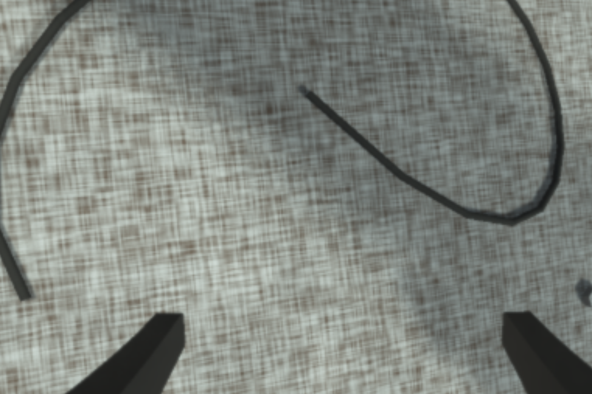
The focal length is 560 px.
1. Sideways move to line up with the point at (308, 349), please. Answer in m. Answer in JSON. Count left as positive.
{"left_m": 0.019}
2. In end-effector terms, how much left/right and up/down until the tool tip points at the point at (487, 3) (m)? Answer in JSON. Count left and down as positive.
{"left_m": -0.092, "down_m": -0.094}
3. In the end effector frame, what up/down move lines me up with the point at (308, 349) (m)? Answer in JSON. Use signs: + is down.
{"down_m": 0.100}
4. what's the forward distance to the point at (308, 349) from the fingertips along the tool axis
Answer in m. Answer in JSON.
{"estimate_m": 0.168}
